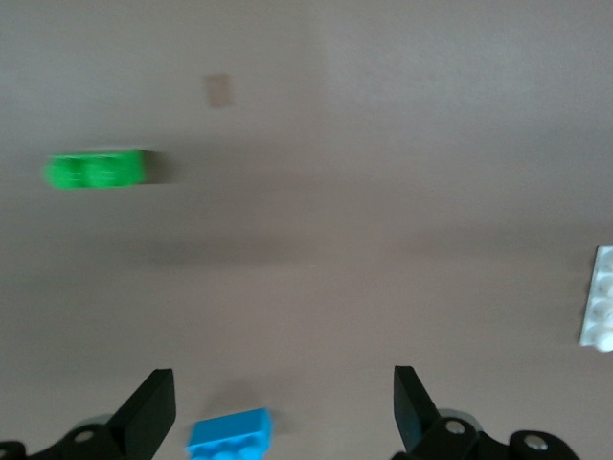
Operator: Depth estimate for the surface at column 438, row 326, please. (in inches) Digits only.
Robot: 17.4
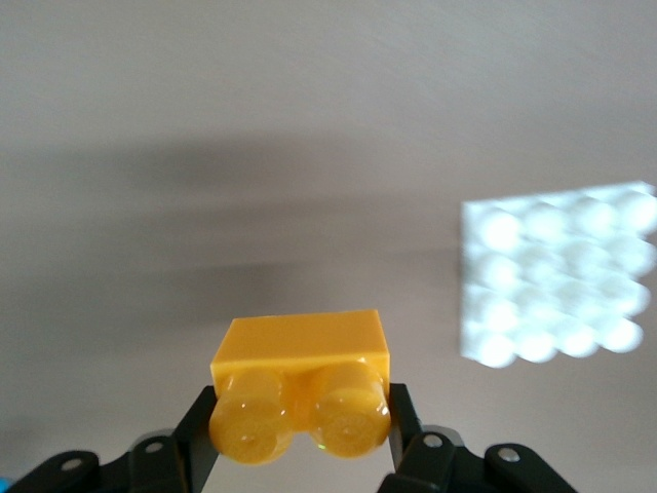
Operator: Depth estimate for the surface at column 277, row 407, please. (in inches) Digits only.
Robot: 4.9
